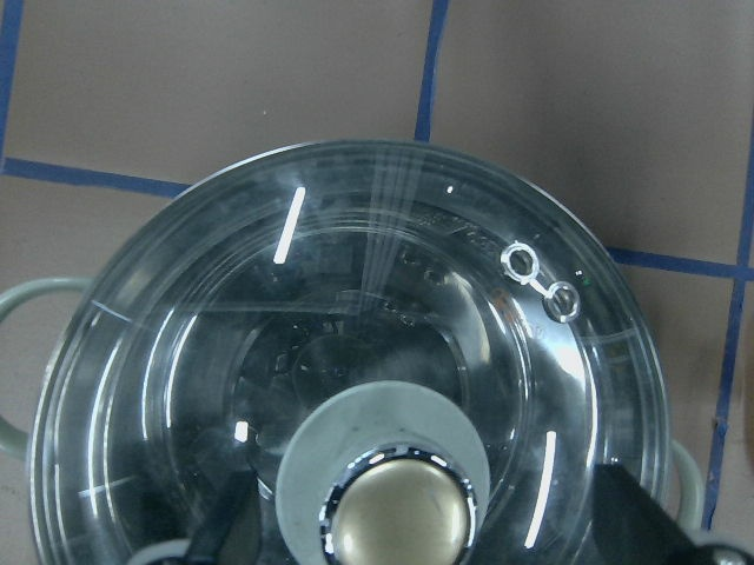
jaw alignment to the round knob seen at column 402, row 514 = left 0.6 cm / down 0.4 cm
